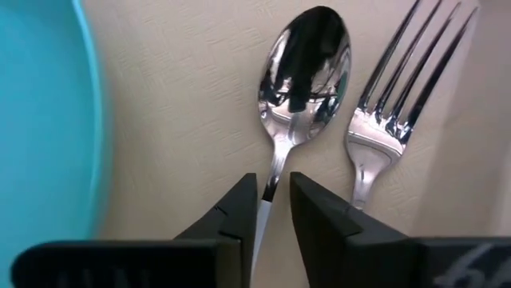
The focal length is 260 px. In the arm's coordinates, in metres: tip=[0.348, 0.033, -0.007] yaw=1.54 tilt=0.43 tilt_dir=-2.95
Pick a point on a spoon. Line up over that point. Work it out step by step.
Spoon: at (299, 76)
Going straight down, the gripper lands at: (278, 187)
Error right in the picture: about 0.009 m
Error up in the picture: about 0.044 m
Picture right, in the arm's axes = (cos(yaw), sin(yaw)) = (cos(1.54), sin(1.54)) = (0.031, 1.000)
Picture up, in the arm's axes = (-sin(yaw), cos(yaw)) = (-1.000, 0.031)
Move = error right * picture right + error up * picture up = 0.009 * (0.031, 1.000) + 0.044 * (-1.000, 0.031) = (-0.044, 0.010) m
Target = tip + move = (0.348, 0.033) + (-0.044, 0.010) = (0.304, 0.043) m
Length of the move = sqrt((-0.044)^2 + 0.010^2) = 0.045 m
Lined up already (within 0.02 m)? 0.045 >= 0.02, so no
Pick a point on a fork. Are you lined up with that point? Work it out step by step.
Fork: at (375, 142)
Going straight down, the gripper lands at: (278, 187)
Error right in the picture: about 0.040 m
Error up in the picture: about 0.019 m
Picture right, in the arm's axes = (cos(yaw), sin(yaw)) = (cos(1.54), sin(1.54)) = (0.031, 1.000)
Picture up, in the arm's axes = (-sin(yaw), cos(yaw)) = (-1.000, 0.031)
Move = error right * picture right + error up * picture up = 0.040 * (0.031, 1.000) + 0.019 * (-1.000, 0.031) = (-0.018, 0.041) m
Target = tip + move = (0.348, 0.033) + (-0.018, 0.041) = (0.330, 0.074) m
Length of the move = sqrt((-0.018)^2 + 0.041^2) = 0.045 m
Lined up (within 0.02 m)? 0.045 >= 0.02, so no
